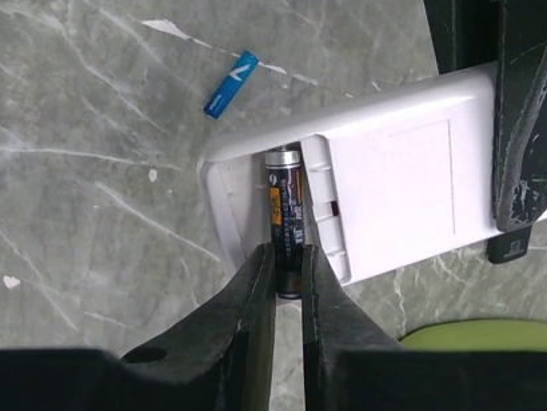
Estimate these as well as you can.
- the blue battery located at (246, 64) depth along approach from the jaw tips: 165 mm
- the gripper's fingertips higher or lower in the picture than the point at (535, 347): higher
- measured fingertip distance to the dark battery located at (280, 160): 30 mm
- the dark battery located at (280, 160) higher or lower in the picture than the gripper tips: higher
